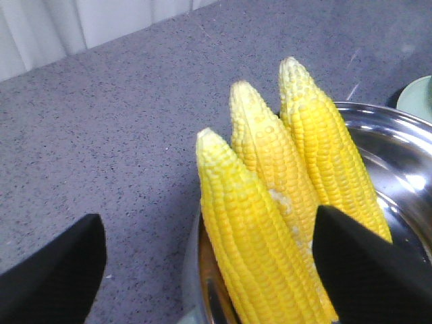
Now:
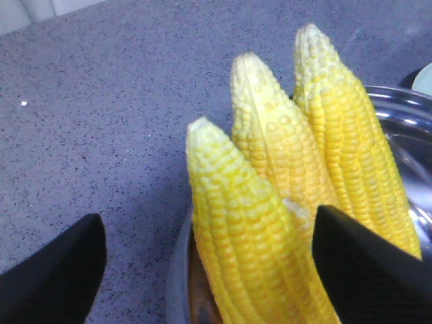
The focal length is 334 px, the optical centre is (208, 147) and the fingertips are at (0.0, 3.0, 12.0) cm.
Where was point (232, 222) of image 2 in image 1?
[228, 201]
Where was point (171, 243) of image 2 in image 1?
[185, 240]
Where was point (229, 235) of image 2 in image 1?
[226, 210]
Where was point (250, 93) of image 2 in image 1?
[243, 110]
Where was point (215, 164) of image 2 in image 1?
[216, 160]
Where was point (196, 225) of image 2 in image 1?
[203, 206]
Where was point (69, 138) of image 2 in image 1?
[100, 151]
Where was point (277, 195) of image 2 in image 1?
[264, 185]
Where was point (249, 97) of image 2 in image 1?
[242, 113]
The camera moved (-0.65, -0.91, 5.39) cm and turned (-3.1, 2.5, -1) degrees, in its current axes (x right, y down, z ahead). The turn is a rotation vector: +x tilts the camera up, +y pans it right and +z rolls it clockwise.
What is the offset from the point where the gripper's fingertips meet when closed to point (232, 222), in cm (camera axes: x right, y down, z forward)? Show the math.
Same point in image 1: (228, 201)
Lens distortion: small
Corrected for the turn = (228, 201) rotated by (3.1, -2.5, 1) degrees = (213, 183)
Parallax in y = 183 − 222 = -39 px
Pixels from centre = 183 − 147 = 36 px
Depth = (focal length × move down − pixels from centre × move ahead) ÷ parallax = (334 × (-0.91) − 36 × 5.39) ÷ (-39) = (-303.94 − 194.04) ÷ (-39) = -497.98 ÷ (-39) = 12.8 cm
Right of the camera = (x − centre x) × depth ÷ focal length = (232 − 208) × 12.8 ÷ 334 = 0.9 cm
Down from the camera = (y − centre y) × depth ÷ focal length = (222 − 147) × 12.8 ÷ 334 = 2.9 cm
From the fingertips = (right, down, depth) − fingertips = (0.9, 2.9, 12.8) − (0.0, 3.0, 12.0) = (0.9, -0.1, 0.8) cm
Would the fingertips close on that exact spot? maybe
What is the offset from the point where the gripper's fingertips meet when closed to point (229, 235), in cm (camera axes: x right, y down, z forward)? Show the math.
Same point in image 1: (226, 210)
Lens distortion: small
Corrected for the turn = (226, 210) rotated by (3.1, -2.5, 1) degrees = (210, 192)
Parallax in y = 192 − 235 = -43 px
Pixels from centre = 192 − 147 = 45 px
Depth = (focal length × move down − pixels from centre × move ahead) ÷ parallax = (334 × (-0.91) − 45 × 5.39) ÷ (-43) = (-303.94 − 242.55) ÷ (-43) = -546.49 ÷ (-43) = 12.7 cm
Right of the camera = (x − centre x) × depth ÷ focal length = (229 − 208) × 12.7 ÷ 334 = 0.8 cm
Down from the camera = (y − centre y) × depth ÷ focal length = (235 − 147) × 12.7 ÷ 334 = 3.3 cm
From the fingertips = (right, down, depth) − fingertips = (0.8, 3.3, 12.7) − (0.0, 3.0, 12.0) = (0.8, 0.3, 0.7) cm
Would the fingertips close on that exact spot? yes
